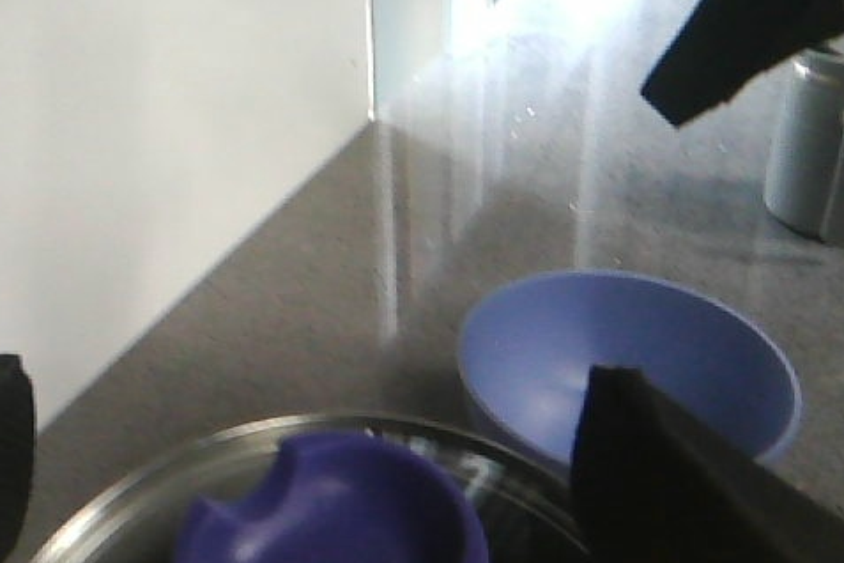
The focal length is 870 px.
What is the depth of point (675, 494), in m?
0.084
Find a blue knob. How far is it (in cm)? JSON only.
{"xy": [335, 547], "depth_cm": 17.7}
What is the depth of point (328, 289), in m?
0.582
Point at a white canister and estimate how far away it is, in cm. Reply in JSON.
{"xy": [823, 138], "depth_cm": 58.2}
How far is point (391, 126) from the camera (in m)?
0.813
